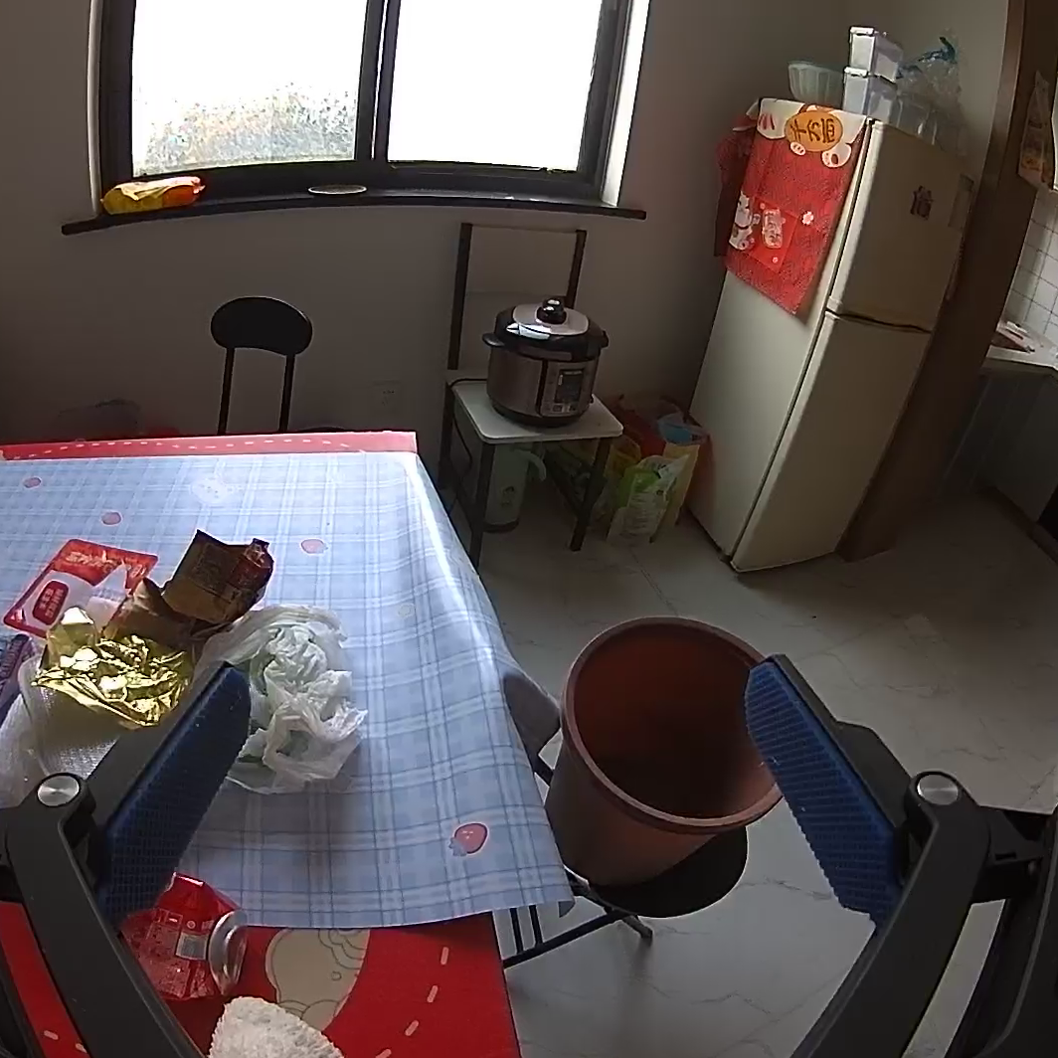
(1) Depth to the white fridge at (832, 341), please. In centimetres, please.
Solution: Maybe 132.3 centimetres.
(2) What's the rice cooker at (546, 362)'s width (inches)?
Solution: Probably around 10.7 inches.
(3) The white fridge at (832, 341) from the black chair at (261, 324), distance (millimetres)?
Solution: Somewhere around 1337 millimetres.
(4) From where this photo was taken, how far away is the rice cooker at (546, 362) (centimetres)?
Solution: 139.5 centimetres.
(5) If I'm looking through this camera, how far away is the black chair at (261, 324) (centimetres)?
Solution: It's roughly 119.1 centimetres from the lens.
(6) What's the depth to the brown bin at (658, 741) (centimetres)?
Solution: Estimated at 70.2 centimetres.
